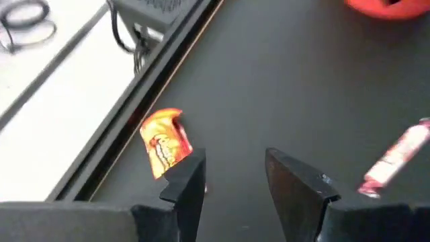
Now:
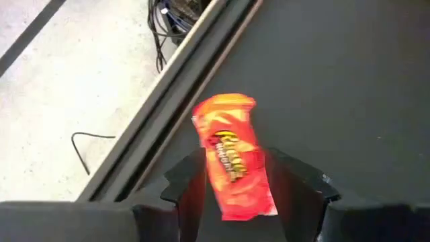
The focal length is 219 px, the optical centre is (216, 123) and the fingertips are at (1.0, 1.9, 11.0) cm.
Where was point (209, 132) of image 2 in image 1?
[150, 137]
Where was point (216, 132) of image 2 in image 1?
[154, 136]
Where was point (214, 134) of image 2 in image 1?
[154, 138]
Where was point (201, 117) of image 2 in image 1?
[145, 128]
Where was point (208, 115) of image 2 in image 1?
[149, 125]
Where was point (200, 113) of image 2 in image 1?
[145, 125]
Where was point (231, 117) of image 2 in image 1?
[163, 125]
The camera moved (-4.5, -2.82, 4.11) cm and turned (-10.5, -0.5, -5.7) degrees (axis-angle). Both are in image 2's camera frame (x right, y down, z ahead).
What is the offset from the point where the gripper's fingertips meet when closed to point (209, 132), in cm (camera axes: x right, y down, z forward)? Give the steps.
Same point in image 1: (150, 137)
Lens distortion: small
Without the rotation = (150, 137) rotated by (10.5, 0.5, 5.7) degrees = (153, 90)
Shift in x = 153 - 209 = -56 px
Pixels from centre = 153 - 216 = -63 px
Depth = (focal length * move right - pixels from centre * move ahead) / shift = (219 * (-4.5) - (-63) * 4.11) / (-56) = (-985.5 - (-258.93)) / (-56) = -726.57 / (-56) = 13.0 cm
Right of the camera = (x - centre x) * depth / focal length = (209 - 216) * 13.0 / 219 = -0.4 cm
Down from the camera = (y - centre y) * depth / focal length = (132 - 123) * 13.0 / 219 = 0.5 cm
From the fingertips = (right, down, depth) - fingertips = (-0.4, 0.5, 13.0) - (1.0, 1.9, 11.0) = (-1.4, -1.4, 2.0) cm
Would the fingertips close on that exact spot? no
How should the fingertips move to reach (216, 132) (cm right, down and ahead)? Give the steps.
Same point in image 1: (154, 136)
Lens distortion: small
Without the rotation = (154, 136) rotated by (10.5, 0.5, 5.7) degrees = (157, 90)
Shift in x = 157 - 216 = -59 px
Pixels from centre = 157 - 216 = -59 px
Depth = (focal length * move right - pixels from centre * move ahead) / shift = (219 * (-4.5) - (-59) * 4.11) / (-59) = (-985.5 - (-242.49)) / (-59) = -743.01 / (-59) = 12.6 cm
Right of the camera = (x - centre x) * depth / focal length = (216 - 216) * 12.6 / 219 = 0.0 cm
Down from the camera = (y - centre y) * depth / focal length = (132 - 123) * 12.6 / 219 = 0.5 cm
From the fingertips = (right, down, depth) - fingertips = (0.0, 0.5, 12.6) - (1.0, 1.9, 11.0) = (-1.0, -1.4, 1.6) cm
Would the fingertips close on that exact spot? no
